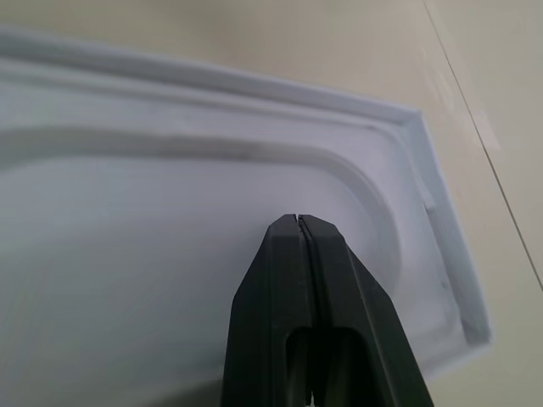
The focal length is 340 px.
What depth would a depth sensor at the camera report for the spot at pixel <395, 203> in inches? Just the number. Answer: 4.9
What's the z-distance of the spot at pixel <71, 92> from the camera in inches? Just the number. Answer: 3.2
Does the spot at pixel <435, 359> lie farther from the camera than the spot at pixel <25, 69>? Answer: yes
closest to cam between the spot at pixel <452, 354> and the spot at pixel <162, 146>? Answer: spot at pixel <162, 146>
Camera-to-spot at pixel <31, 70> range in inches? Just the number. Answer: 3.2
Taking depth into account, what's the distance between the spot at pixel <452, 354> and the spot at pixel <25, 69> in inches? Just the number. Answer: 6.1
